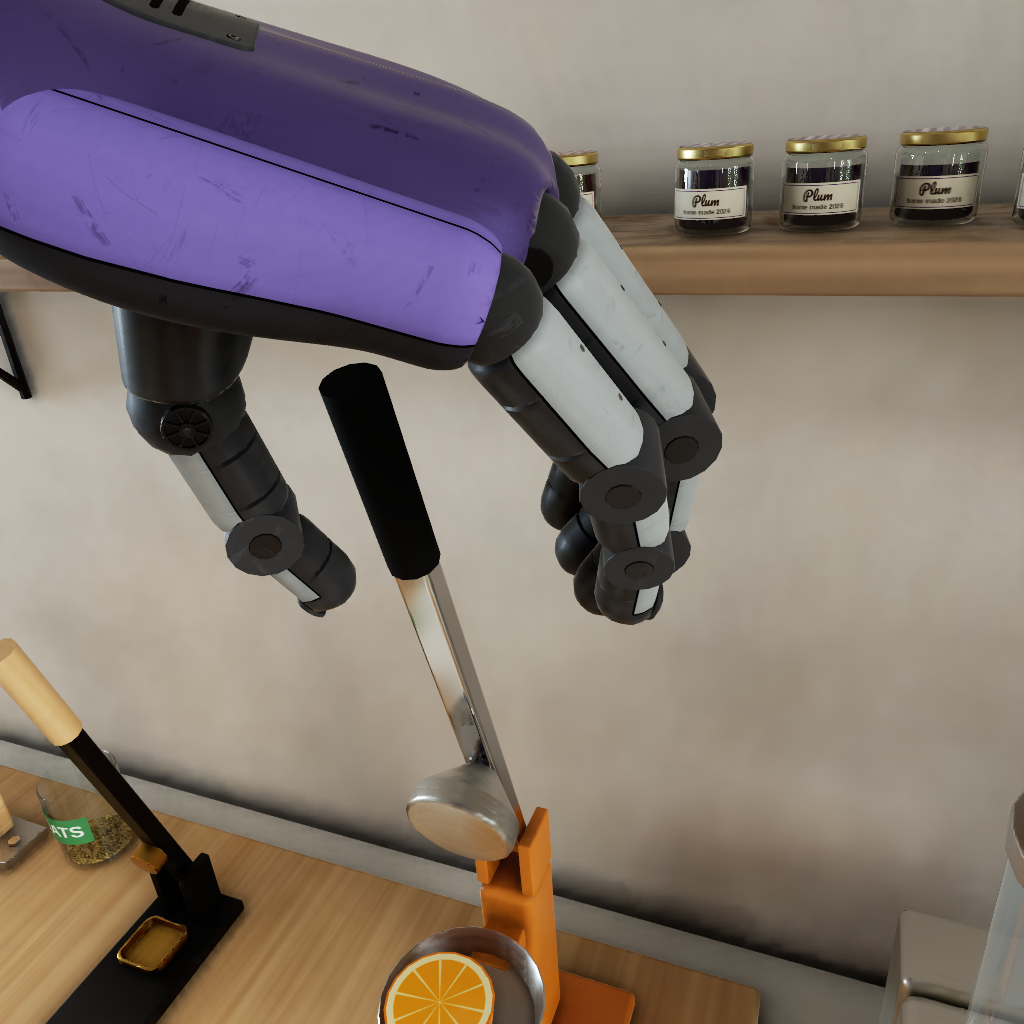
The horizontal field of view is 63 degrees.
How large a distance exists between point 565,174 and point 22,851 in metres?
1.001

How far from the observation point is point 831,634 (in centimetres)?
63.8

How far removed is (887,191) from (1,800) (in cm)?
104.3

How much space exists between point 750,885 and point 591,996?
18.0 cm

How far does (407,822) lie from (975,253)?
31.17 inches

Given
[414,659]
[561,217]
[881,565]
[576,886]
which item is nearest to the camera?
[561,217]

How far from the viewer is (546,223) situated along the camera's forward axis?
209 millimetres

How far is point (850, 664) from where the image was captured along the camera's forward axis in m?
0.643

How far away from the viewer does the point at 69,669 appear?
1047mm

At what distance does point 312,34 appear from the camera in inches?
23.10

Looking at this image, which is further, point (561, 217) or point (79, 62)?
point (561, 217)

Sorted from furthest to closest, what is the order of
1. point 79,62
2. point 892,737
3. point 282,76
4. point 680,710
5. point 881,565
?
1. point 680,710
2. point 892,737
3. point 881,565
4. point 282,76
5. point 79,62

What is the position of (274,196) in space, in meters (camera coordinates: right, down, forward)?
(-0.049, -0.064, 0.170)

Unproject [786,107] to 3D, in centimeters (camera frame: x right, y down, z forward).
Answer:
(16.5, -24.3, 50.0)

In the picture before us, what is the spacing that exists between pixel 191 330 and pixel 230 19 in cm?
9.2

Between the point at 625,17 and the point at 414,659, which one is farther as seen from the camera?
the point at 414,659

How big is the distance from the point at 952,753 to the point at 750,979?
0.301 meters

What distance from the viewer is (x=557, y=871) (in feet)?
2.858

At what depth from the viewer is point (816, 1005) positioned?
74.3cm

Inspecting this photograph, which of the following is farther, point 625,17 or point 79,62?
point 625,17

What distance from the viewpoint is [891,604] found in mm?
610

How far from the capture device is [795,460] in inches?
23.22

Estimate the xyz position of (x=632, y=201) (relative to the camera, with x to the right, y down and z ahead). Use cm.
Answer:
(8.0, -20.7, 55.5)
